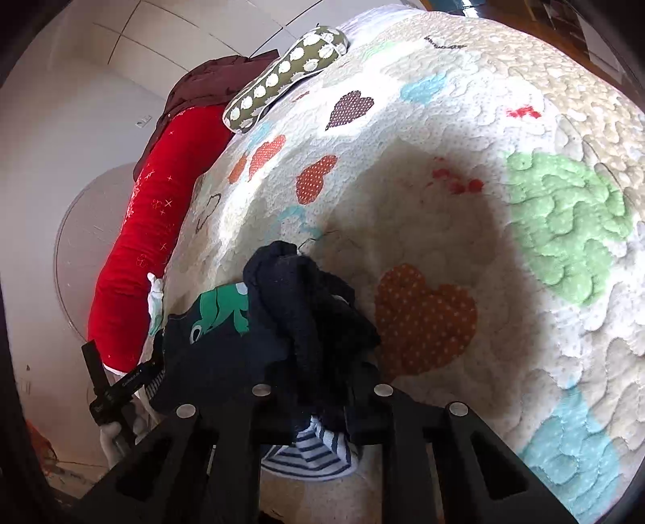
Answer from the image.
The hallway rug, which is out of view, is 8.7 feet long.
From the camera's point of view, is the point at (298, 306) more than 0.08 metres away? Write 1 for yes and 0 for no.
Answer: 1
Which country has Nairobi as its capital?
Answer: Kenya
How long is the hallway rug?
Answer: The hallway rug is 8.7 feet long.
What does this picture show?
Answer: A black gripper is at some dark clothing on a bed with a quilt decorated with hearts and other colourful shapes, with pillows along one side.
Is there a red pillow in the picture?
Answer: Yes, there is.
